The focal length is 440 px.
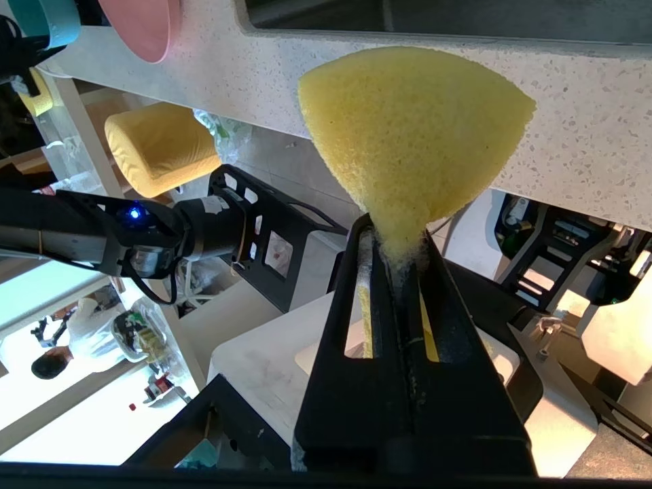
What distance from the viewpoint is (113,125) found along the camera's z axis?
2.040 metres

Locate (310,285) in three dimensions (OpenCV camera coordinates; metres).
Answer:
(-0.021, 0.054, 0.576)

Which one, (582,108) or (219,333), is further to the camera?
(219,333)

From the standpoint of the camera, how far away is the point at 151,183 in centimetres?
207.0

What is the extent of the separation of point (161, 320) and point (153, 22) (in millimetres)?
1112

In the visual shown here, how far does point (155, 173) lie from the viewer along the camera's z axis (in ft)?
6.743

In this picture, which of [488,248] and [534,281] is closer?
[534,281]

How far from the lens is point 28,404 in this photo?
135.34 inches

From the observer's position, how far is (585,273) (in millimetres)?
1055

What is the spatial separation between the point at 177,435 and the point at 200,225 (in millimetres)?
325

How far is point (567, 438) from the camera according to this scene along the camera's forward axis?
37.6 centimetres

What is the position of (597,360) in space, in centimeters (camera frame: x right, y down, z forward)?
(63.6, 27.2, 98.7)

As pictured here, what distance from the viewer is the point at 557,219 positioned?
0.935m

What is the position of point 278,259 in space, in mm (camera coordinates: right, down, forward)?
(-65, 20, 613)

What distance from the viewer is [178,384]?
5.544 feet

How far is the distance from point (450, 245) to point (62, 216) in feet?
3.071

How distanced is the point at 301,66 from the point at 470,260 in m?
0.873

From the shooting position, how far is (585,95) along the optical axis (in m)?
0.245

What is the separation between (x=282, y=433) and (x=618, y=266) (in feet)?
3.272

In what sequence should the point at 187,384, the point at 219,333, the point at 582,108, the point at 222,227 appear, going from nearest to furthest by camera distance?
the point at 582,108 < the point at 222,227 < the point at 187,384 < the point at 219,333

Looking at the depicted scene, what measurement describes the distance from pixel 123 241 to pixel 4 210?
4.40 inches

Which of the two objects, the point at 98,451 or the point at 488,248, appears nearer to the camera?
the point at 488,248

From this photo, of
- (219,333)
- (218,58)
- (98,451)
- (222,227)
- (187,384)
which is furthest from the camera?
(98,451)
